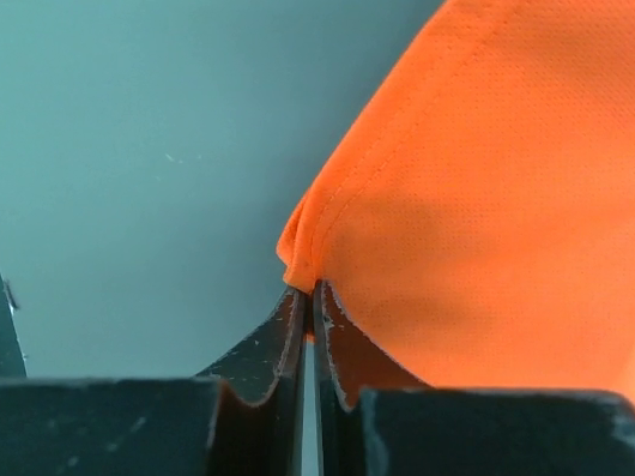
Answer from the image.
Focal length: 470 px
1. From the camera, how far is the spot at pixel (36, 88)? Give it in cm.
12.3
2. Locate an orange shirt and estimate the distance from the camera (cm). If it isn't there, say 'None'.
(514, 178), 12.8cm
